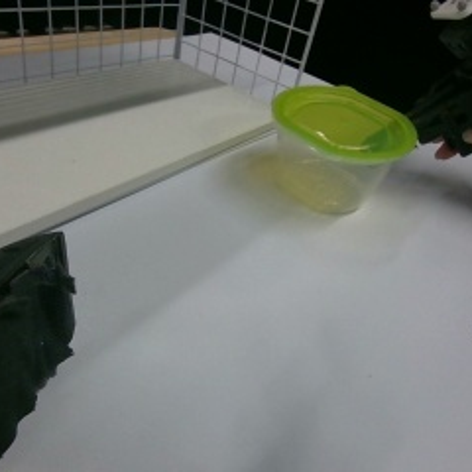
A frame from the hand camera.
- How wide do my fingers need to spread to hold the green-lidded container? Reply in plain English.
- Probably around 0.090 m.
